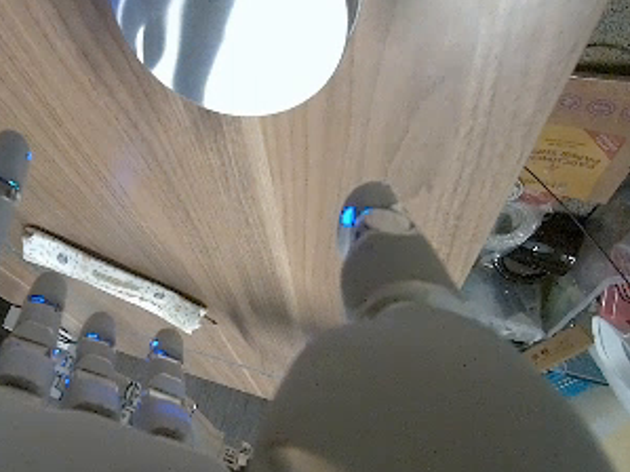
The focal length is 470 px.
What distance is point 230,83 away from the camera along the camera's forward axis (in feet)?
0.56

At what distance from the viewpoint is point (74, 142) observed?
26.8 cm

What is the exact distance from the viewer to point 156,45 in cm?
16.0

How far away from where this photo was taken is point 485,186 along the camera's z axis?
232 millimetres

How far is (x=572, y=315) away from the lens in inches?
39.28

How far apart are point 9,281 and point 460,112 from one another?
0.66 m

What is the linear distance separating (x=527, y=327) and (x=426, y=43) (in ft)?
3.20

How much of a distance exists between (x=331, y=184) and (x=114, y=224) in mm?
199

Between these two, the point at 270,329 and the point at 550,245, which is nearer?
the point at 270,329

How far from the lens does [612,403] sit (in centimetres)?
112.9

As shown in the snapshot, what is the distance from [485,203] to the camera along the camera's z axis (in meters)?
0.24

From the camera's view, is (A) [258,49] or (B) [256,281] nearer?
(A) [258,49]

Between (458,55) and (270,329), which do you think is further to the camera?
(270,329)

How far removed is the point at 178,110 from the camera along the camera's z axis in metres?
0.23

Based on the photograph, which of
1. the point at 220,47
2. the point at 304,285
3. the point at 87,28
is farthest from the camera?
the point at 304,285

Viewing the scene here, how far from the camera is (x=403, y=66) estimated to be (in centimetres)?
18.6

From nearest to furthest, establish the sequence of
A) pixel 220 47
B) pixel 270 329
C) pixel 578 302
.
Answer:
1. pixel 220 47
2. pixel 270 329
3. pixel 578 302

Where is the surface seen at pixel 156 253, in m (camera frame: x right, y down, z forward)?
(-0.137, 0.013, 0.388)

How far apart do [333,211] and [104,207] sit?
180 mm

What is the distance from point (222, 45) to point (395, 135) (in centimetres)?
8.5

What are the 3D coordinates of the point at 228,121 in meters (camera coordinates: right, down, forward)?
(-0.042, -0.050, 0.226)

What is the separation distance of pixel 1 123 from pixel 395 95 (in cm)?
23.7

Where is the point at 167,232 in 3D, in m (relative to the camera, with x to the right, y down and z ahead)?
(-0.113, -0.003, 0.346)
